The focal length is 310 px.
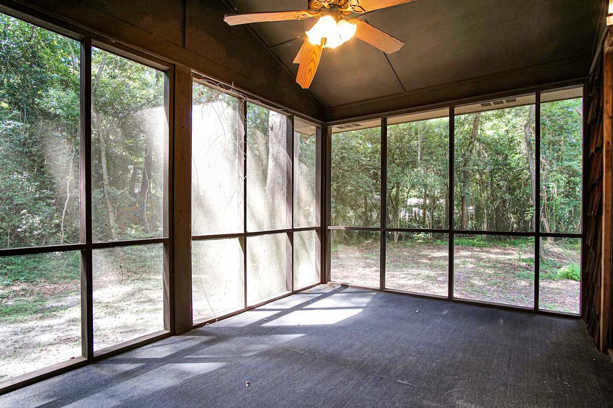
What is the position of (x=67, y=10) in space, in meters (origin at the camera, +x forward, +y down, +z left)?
(2.27, -1.41, 1.74)

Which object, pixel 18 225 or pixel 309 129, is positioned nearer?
pixel 18 225

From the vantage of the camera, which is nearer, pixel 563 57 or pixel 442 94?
pixel 563 57

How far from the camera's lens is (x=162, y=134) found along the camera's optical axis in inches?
116

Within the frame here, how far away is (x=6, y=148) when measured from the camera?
2064 mm

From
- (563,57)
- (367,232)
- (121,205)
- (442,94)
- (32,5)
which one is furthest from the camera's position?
(367,232)

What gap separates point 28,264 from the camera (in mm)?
2145

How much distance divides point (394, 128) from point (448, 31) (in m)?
2.15

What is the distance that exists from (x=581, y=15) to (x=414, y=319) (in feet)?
11.5

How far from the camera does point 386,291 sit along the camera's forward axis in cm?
462

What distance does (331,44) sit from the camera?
213 centimetres

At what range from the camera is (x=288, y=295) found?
443 centimetres

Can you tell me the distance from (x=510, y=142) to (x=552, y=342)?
3028 mm

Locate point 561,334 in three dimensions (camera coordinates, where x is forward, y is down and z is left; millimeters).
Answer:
(3064, 1286, -2513)

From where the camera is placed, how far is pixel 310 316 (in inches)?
141

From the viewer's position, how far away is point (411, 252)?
5.20 metres

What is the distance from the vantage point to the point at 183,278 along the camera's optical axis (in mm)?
3027

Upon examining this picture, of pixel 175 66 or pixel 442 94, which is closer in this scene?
pixel 175 66

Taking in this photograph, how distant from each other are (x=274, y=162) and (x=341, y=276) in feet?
7.34

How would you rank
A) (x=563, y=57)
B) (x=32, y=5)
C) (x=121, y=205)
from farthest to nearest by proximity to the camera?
(x=563, y=57)
(x=121, y=205)
(x=32, y=5)

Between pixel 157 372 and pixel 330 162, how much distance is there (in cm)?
378

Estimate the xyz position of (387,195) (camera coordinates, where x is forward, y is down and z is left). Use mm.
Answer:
(4895, -128, -1268)

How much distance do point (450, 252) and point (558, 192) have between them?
5.53 feet
